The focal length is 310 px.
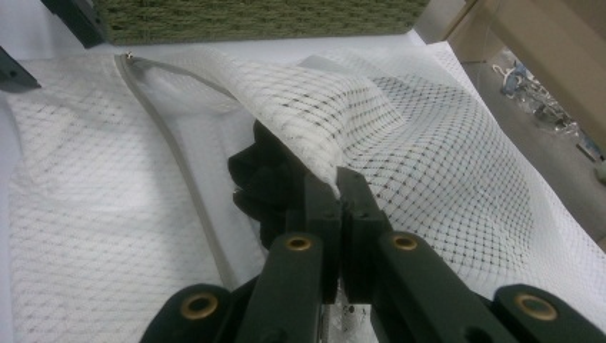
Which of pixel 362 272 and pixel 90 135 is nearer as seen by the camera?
pixel 362 272

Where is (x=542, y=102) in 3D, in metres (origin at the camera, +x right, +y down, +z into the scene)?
(1.291, -0.372, 1.658)

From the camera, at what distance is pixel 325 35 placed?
374 millimetres

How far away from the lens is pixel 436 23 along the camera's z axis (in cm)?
162.1

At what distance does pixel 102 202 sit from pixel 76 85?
0.091 metres

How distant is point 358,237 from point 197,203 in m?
0.171

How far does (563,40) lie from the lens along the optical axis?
1.243m

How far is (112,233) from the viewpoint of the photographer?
0.642 ft

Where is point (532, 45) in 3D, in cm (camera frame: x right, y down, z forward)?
(98.6, -54.2, 132.2)

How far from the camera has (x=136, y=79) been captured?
23.7cm

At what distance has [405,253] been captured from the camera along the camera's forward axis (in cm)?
6.7

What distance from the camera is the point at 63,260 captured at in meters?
0.179

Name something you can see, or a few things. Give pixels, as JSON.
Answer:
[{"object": "dark garment", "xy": [260, 180]}]

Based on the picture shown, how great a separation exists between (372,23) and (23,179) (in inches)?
15.09

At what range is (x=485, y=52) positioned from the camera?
172.3cm

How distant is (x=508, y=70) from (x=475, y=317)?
7.042 feet

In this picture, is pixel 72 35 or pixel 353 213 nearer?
pixel 353 213

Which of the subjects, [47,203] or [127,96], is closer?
[47,203]
